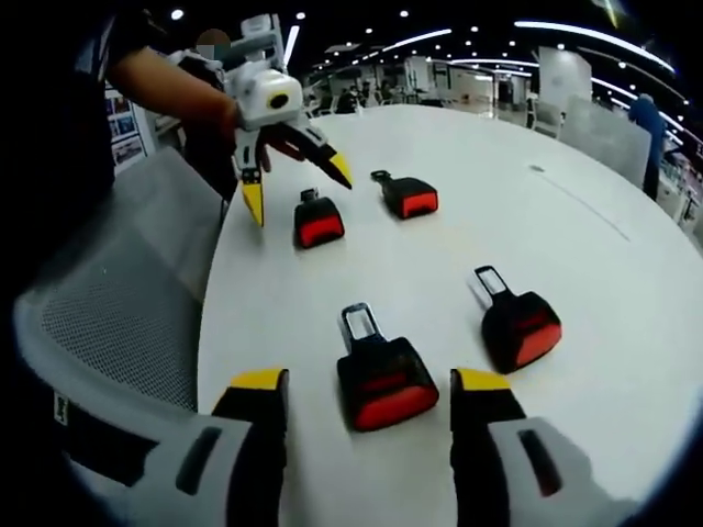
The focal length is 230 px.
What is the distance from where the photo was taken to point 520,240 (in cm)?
20.9

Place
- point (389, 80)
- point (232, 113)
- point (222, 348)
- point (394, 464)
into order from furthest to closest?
point (389, 80)
point (232, 113)
point (222, 348)
point (394, 464)

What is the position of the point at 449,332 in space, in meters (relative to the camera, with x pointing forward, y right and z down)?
(0.153, 0.065, 0.045)

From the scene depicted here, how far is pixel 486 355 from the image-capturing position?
0.13 metres

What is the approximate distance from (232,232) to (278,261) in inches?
5.28

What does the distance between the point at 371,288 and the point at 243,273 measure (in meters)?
0.14

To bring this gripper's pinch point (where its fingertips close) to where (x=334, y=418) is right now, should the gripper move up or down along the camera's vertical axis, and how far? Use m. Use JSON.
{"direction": "down", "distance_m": 0.030}

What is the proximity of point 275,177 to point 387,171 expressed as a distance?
250 millimetres

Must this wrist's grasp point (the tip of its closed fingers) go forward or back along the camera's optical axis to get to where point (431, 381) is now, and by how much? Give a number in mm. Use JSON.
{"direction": "back", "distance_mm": 20}

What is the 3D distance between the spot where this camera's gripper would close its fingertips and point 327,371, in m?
0.03

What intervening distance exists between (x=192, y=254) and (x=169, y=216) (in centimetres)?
6.9

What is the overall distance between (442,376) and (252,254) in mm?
237

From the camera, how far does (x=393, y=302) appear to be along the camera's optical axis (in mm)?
180

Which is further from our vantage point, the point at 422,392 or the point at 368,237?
the point at 368,237

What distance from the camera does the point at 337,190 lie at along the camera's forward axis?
34.4 centimetres

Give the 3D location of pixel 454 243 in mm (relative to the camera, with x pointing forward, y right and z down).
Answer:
(220, 96, -26)

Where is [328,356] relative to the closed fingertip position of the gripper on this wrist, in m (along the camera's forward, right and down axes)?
(0.028, -0.025, -0.001)

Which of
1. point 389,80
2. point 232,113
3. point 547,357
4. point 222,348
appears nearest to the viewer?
point 547,357

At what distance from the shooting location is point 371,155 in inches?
18.18

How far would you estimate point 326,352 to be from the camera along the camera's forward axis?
0.16 m

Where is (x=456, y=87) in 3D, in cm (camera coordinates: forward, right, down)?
(394.2, 234.2, -439.3)

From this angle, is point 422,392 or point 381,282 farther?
point 381,282

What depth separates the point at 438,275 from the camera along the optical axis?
0.19m

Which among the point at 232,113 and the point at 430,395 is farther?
the point at 232,113

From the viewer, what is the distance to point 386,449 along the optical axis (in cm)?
10.3

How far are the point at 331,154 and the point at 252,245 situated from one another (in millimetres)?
149

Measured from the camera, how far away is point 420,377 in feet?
0.35
